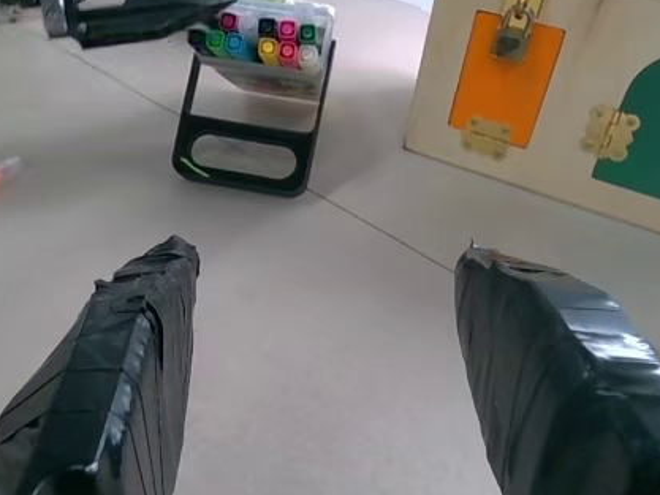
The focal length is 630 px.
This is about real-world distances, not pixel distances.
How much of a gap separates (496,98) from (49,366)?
1.177 feet

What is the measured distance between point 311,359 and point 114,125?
0.229 metres

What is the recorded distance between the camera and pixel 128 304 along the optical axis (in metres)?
0.073

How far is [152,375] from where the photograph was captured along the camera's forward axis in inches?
2.69

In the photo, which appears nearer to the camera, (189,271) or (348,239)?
(189,271)

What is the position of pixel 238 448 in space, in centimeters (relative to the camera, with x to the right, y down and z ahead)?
(-3.3, 7.1, 22.3)

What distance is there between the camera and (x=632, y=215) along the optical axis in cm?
38.3

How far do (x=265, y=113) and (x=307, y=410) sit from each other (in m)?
0.240

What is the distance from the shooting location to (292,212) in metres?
0.351

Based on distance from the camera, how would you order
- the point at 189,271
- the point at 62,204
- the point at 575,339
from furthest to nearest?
1. the point at 62,204
2. the point at 189,271
3. the point at 575,339

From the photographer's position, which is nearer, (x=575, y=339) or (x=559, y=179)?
(x=575, y=339)

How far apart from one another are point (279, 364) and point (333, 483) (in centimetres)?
5.5

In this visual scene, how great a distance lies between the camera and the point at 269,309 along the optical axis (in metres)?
0.284

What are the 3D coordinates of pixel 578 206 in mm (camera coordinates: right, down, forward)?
(150, -25, 397)

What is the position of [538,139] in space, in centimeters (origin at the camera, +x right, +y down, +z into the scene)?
(12.3, -6.4, 38.5)

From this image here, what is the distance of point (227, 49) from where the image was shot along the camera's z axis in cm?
33.5

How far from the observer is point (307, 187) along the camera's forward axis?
37.5 cm

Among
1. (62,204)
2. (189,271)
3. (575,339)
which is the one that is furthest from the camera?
(62,204)

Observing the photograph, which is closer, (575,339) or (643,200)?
(575,339)

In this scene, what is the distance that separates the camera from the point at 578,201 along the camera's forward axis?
393mm

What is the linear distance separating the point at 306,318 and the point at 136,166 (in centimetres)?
15.4

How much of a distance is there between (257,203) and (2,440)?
29.8cm

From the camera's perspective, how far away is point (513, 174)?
0.403 meters
